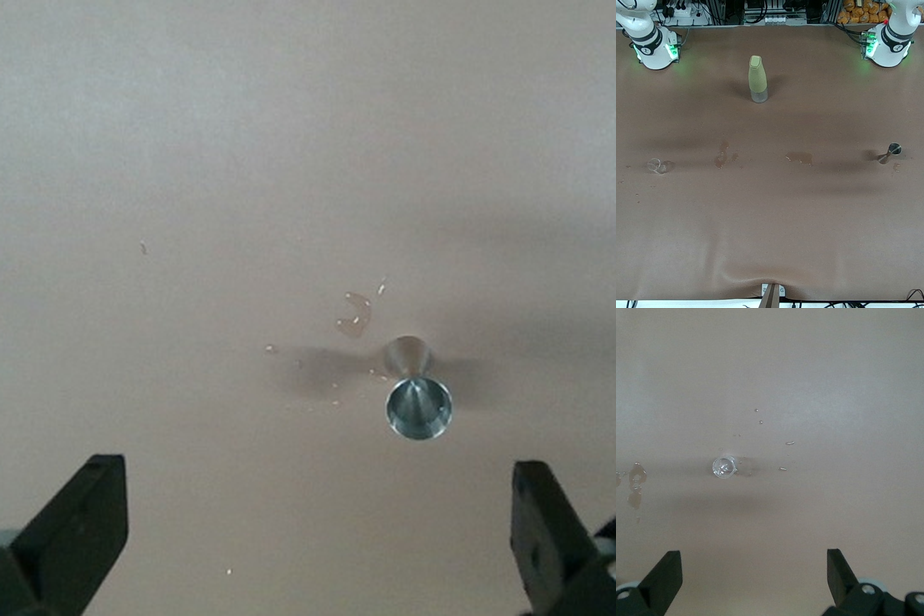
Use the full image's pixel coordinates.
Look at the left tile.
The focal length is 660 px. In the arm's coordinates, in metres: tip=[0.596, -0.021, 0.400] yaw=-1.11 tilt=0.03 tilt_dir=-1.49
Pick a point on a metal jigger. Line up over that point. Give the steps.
Metal jigger: pixel (418, 405)
Where the gripper would land: (338, 270)
Gap right in the picture ≈ 0.058 m
Gap up in the picture ≈ -0.088 m
Picture right, in the arm's axes = (cos(yaw), sin(yaw)) = (cos(-1.11), sin(-1.11)) = (0.445, -0.896)
Picture up, in the arm's axes = (-sin(yaw), cos(yaw)) = (0.896, 0.445)
Move = gap right × picture right + gap up × picture up = 0.058 × (0.445, -0.896) + (-0.088) × (0.896, 0.445) = (-0.053, -0.091) m
Goal = tip + move = (0.596, -0.021) + (-0.053, -0.091) = (0.543, -0.112) m
Distance to move = √((-0.053)² + (-0.091)²) = 0.105 m
Lined up before moving (within 0.02 m)? 0.105 ≥ 0.02, so no
